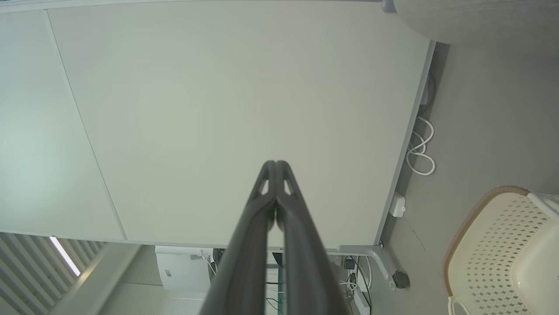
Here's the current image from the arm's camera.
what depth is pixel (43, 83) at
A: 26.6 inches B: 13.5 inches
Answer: A
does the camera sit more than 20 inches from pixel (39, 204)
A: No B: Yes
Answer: B
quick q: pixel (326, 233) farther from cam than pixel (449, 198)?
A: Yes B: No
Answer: A
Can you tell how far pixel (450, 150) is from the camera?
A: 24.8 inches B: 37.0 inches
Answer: A
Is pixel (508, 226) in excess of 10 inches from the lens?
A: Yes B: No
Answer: A
